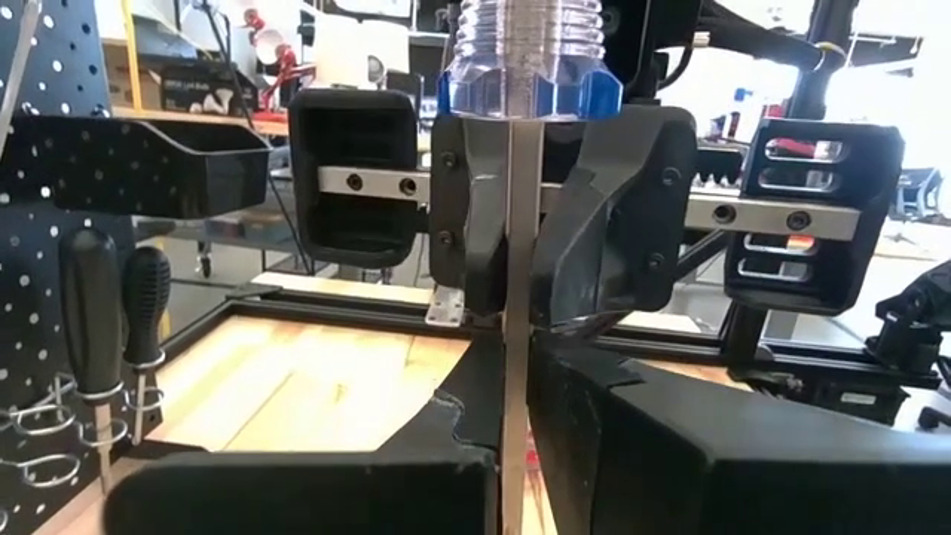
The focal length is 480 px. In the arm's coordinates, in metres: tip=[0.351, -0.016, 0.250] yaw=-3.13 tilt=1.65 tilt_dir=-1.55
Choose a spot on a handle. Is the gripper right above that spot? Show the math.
Handle: pixel (519, 60)
Spot straight below the gripper: (523, 356)
Offset right in the picture ≈ -0.008 m
Offset up in the picture ≈ -0.005 m (as if seen from straight overhead; perspective puts the point's pixel above the landing spot)
Picture right, in the arm's axes = (cos(yaw), sin(yaw)) = (cos(-3.13), sin(-3.13)) = (-1.000, -0.012)
Picture up, in the arm's axes = (-sin(yaw), cos(yaw)) = (0.012, -1.000)
Move = offset right × picture right + offset up × picture up = -0.008 × (-1.000, -0.012) + (-0.005) × (0.012, -1.000) = (0.008, 0.005) m
Target = tip + move = (0.351, -0.016) + (0.008, 0.005) = (0.359, -0.011) m
Distance to move = √(0.008² + 0.005²) = 0.009 m
Lined up (within 0.02 m)? 0.009 < 0.02, so yes
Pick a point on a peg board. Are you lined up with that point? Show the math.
Peg board: pixel (33, 320)
Spot straight below the gripper: (523, 356)
Offset right in the picture ≈ -0.287 m
Offset up in the picture ≈ 0.179 m
Picture right, in the arm's axes = (cos(yaw), sin(yaw)) = (cos(-3.13), sin(-3.13)) = (-1.000, -0.012)
Picture up, in the arm's axes = (-sin(yaw), cos(yaw)) = (0.012, -1.000)
Move = offset right × picture right + offset up × picture up = -0.287 × (-1.000, -0.012) + 0.179 × (0.012, -1.000) = (0.289, -0.176) m
Target = tip + move = (0.351, -0.016) + (0.289, -0.176) = (0.640, -0.192) m
Distance to move = √(0.289² + (-0.176)²) = 0.338 m
Lined up (within 0.02 m)? 0.338 ≥ 0.02, so no
